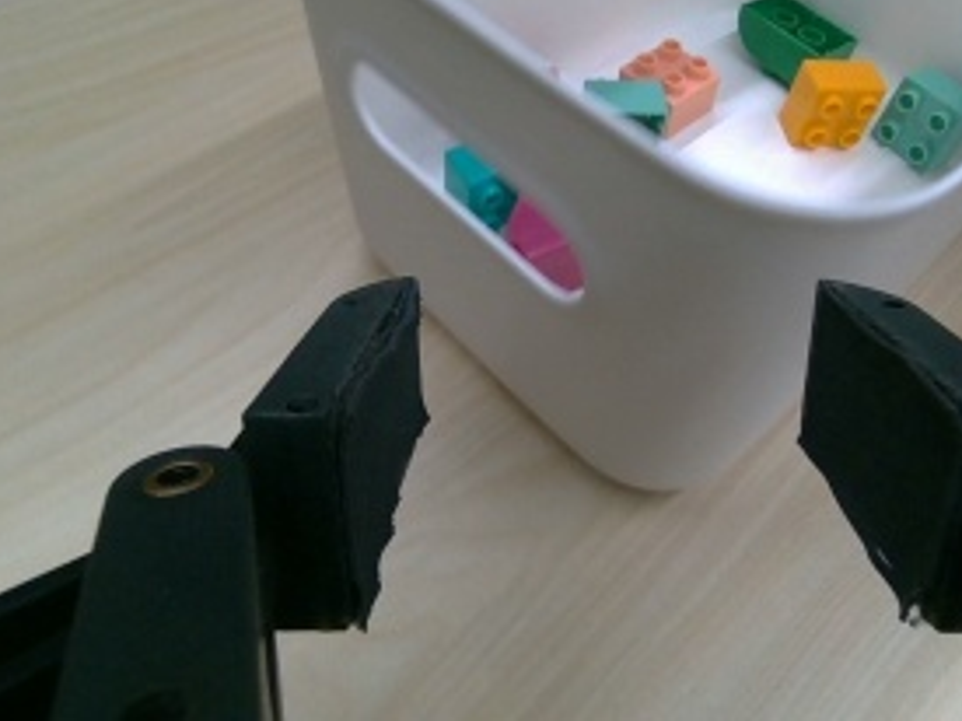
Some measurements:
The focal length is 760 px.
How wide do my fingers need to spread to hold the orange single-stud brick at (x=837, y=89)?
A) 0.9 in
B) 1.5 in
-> B)
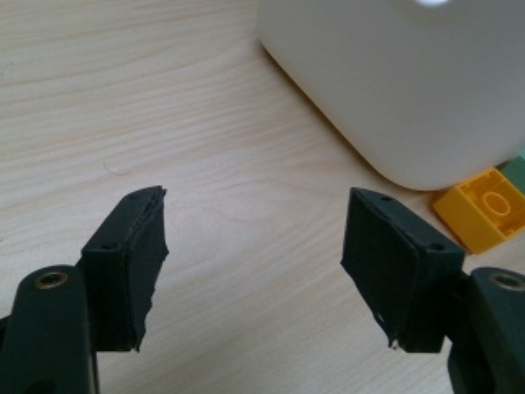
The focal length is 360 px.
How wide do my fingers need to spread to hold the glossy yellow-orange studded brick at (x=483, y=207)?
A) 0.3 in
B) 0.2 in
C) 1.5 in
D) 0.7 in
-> C)
